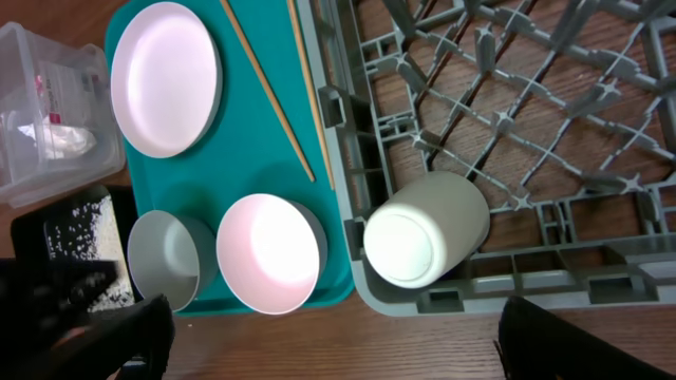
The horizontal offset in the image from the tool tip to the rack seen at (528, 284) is one hundred twenty-two millimetres to the right.
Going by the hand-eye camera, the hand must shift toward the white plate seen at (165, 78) up.
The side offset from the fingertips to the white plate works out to two hundred nineteen millimetres to the left.
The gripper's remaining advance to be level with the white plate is three hundred seventy-nine millimetres.
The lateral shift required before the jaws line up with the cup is fifty-five millimetres to the right.
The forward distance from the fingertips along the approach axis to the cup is one hundred two millimetres.
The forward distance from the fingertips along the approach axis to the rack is one hundred millimetres.
